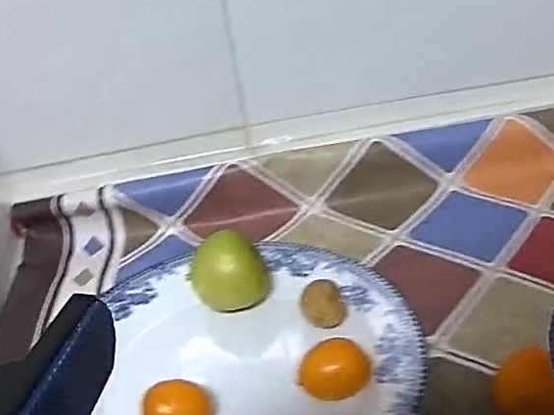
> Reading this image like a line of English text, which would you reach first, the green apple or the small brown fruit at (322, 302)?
the green apple
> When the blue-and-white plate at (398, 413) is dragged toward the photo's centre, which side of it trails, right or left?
right
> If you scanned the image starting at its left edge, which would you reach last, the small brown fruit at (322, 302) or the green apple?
the small brown fruit
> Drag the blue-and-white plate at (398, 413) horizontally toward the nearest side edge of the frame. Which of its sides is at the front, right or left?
right
